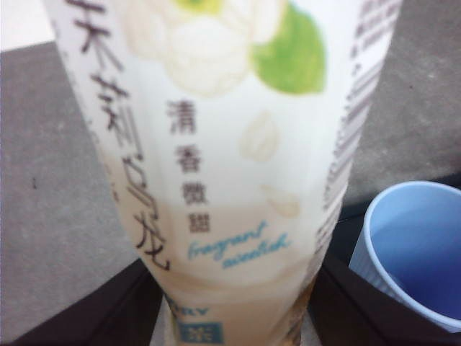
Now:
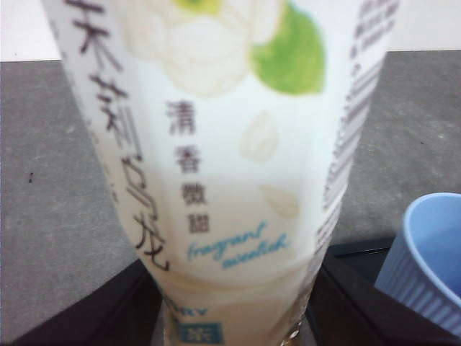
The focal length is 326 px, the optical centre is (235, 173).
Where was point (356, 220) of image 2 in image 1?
hidden
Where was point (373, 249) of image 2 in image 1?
[357, 212]
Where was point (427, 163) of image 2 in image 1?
[415, 111]
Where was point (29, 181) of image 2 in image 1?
[33, 185]
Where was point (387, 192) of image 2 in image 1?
[372, 150]
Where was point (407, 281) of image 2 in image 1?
[368, 274]
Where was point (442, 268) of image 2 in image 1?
[412, 239]
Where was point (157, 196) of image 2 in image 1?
moved
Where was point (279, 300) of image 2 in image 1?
moved
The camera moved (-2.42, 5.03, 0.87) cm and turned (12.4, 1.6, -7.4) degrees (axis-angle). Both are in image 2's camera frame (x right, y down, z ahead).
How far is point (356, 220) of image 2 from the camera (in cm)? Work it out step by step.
Same point in image 1: hidden, so can't triangulate
Depth ≈ 31.4 cm
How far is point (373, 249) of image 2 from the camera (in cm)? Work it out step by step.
Same point in image 1: (357, 212)
Lens distortion: small
Without the rotation = (357, 212) rotated by (-12.4, -1.6, 7.4) degrees = (342, 302)
Shift in y = 302 - 249 = 53 px
Pixels from centre = 302 - 173 = 129 px
Depth = (focal length · move down - pixels from centre · move ahead) / shift = (326 · 5.03 - 129 · 0.87) / 53 = (1639.78 - 112.23) / 53 = 1527.55 / 53 = 28.8 cm
